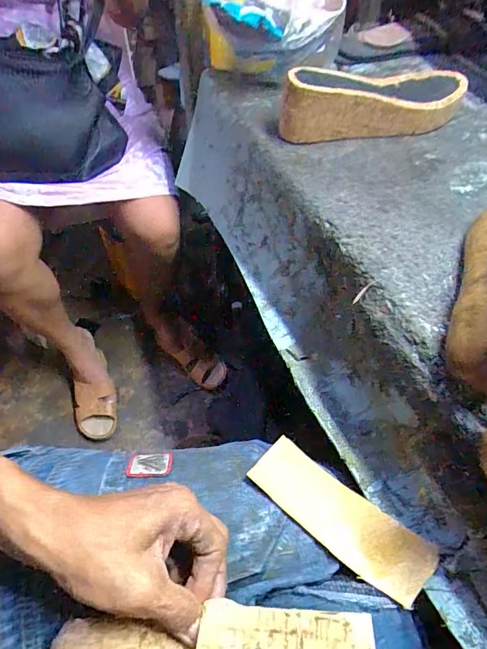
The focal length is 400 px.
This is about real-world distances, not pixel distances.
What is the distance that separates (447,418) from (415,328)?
7.0 centimetres

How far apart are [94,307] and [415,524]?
1.069m

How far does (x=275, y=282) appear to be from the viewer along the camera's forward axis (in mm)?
486

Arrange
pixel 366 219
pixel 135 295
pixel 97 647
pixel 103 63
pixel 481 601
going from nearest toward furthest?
pixel 97 647 < pixel 481 601 < pixel 366 219 < pixel 103 63 < pixel 135 295

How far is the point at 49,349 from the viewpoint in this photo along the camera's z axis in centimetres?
109.8

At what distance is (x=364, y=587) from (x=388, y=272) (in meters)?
0.254

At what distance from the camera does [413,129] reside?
18.03 inches

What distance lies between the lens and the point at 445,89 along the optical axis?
45.5cm

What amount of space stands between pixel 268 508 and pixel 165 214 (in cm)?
78.6

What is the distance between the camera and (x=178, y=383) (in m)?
1.026

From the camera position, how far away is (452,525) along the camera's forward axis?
12.27 inches

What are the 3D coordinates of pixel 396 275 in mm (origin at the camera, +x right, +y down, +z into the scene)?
(130, -41, 342)

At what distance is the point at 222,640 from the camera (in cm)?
26.4

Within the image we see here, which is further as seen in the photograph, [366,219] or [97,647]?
[366,219]

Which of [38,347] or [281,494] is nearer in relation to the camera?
[281,494]

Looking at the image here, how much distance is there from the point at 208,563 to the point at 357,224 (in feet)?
1.007

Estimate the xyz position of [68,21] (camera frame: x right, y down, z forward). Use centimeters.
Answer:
(-26.6, -46.0, 61.3)

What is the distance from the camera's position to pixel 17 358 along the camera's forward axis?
3.643 ft

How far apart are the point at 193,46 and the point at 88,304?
2.688ft

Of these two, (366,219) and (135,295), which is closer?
(366,219)

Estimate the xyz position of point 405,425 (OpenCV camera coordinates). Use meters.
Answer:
(0.133, 0.083, 0.332)

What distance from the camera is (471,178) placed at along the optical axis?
0.420 metres

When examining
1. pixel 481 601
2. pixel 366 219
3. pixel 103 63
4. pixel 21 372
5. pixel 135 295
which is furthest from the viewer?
pixel 135 295
